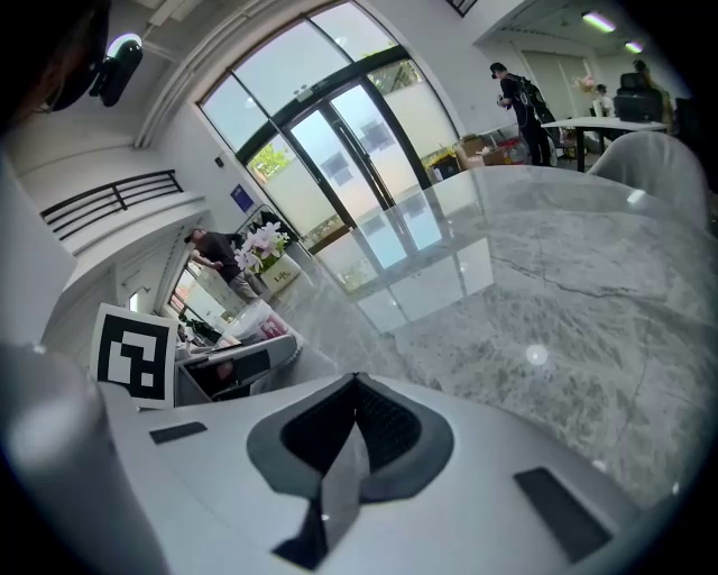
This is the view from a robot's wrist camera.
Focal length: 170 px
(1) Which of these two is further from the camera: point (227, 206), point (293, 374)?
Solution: Point (227, 206).
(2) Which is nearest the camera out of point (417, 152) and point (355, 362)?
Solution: Point (355, 362).
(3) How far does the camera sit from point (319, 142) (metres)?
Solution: 2.22 metres.
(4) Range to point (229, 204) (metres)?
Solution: 2.43 metres.
